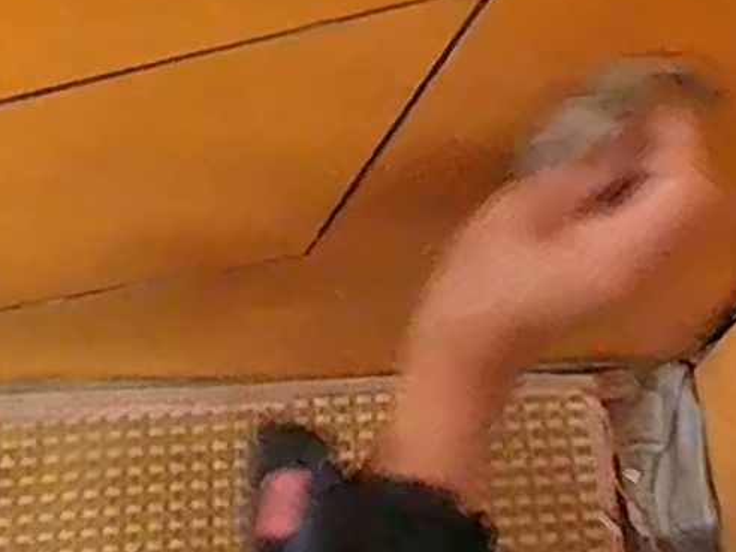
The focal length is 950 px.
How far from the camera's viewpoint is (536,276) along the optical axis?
1.169ft

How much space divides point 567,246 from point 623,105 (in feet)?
0.183

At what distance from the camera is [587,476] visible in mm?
645

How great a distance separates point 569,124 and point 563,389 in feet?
1.053

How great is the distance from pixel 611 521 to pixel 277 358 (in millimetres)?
247

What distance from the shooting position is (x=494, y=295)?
362 mm

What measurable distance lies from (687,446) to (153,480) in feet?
1.176

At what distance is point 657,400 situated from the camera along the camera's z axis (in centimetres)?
65.5

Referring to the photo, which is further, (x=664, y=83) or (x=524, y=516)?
(x=524, y=516)

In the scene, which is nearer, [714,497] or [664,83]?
[664,83]

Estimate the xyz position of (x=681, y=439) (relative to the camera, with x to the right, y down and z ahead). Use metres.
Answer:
(0.211, 0.108, 0.643)

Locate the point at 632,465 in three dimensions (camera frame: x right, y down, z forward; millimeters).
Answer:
(179, 127, 648)

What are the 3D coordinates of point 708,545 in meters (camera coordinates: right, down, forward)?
(0.219, 0.172, 0.617)

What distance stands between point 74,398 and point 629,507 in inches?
15.04

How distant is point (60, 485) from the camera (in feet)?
2.116

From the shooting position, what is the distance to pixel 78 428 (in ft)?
2.152

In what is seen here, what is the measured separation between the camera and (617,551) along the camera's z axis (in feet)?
2.051

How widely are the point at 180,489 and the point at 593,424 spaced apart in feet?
0.925

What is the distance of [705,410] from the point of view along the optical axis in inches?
25.03

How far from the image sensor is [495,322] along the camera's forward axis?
0.362 meters
